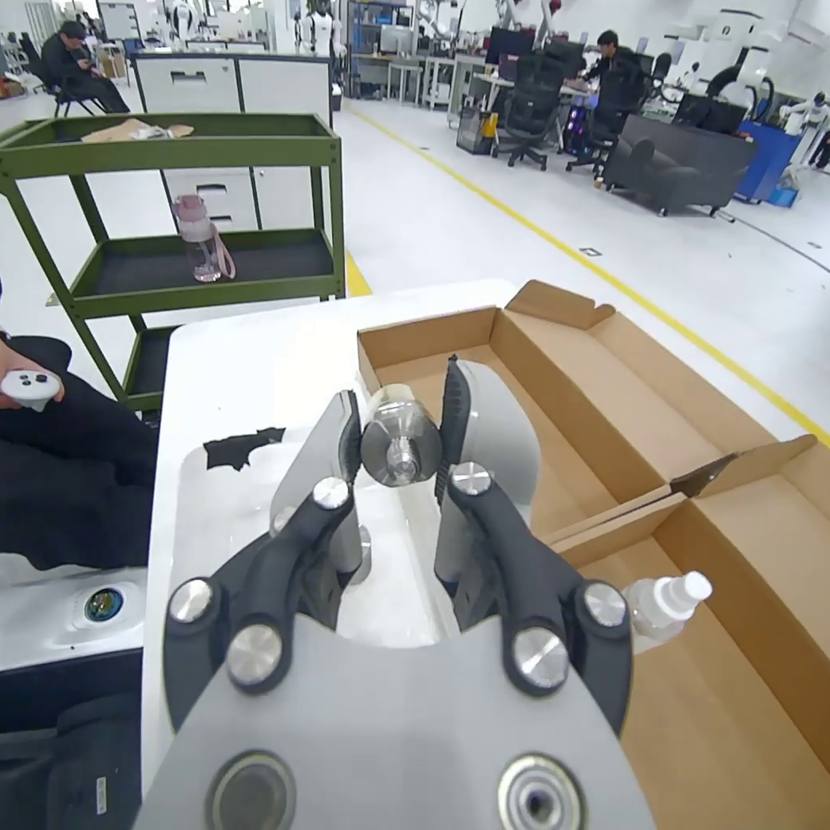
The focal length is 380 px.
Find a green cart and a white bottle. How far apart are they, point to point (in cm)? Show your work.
Green cart: at (131, 278), depth ≈ 95.4 cm
White bottle: at (663, 602), depth ≈ 22.6 cm
Difference across the image ≈ 99.1 cm
Depth difference = 95.4 - 22.6 = 72.8 cm
Distance = sqrt(difference across the image^2 + depth difference^2) = sqrt(99.1^2 + 72.8^2) = 123.0 cm
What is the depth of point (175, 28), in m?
3.69
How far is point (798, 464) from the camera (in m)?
0.41
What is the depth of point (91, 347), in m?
0.87
